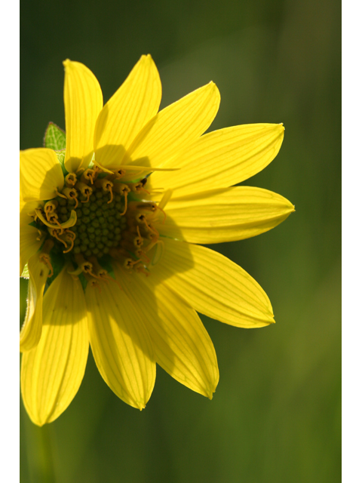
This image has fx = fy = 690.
Prompt: Teleop here, how wide is the yellow petal at <57, 352> so I can set the jaws in centimeters?
Response: 0.9 centimetres

